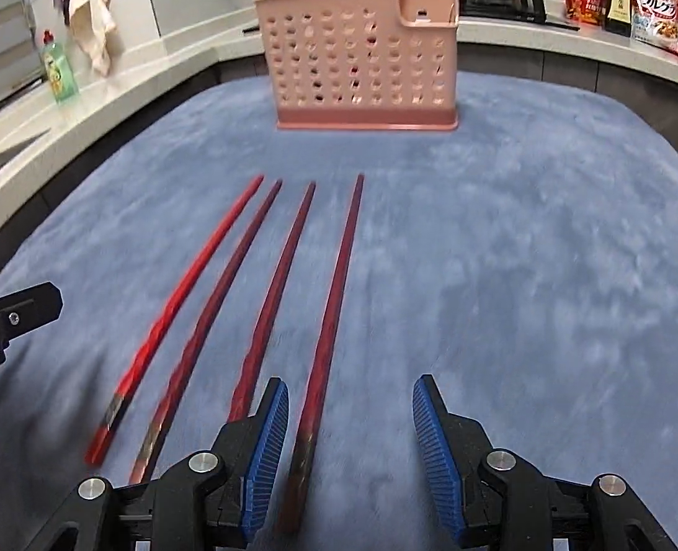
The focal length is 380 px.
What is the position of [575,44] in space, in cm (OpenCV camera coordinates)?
(43.8, -44.3, 52.4)

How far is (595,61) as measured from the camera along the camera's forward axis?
54.0 cm

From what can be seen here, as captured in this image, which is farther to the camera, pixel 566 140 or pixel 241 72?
pixel 241 72

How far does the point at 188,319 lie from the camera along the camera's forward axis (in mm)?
202

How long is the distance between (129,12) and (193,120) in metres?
0.555

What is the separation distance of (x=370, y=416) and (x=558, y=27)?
84.6 centimetres

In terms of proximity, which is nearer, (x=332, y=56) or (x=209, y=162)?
(x=332, y=56)

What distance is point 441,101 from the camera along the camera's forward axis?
1.054 feet

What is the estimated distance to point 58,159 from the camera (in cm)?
39.7

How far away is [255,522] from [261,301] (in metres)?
0.145

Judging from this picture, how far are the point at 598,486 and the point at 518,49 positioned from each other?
76.2cm

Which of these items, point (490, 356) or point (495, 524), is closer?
point (495, 524)

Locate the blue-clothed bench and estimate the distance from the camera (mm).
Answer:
(565, 281), 189 mm

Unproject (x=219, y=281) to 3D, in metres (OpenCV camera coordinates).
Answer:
(-0.071, 0.003, 0.220)

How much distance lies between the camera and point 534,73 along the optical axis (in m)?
0.605

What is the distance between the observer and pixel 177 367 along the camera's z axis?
176 mm

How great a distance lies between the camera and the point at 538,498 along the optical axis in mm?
61

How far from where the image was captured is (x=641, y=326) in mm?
159
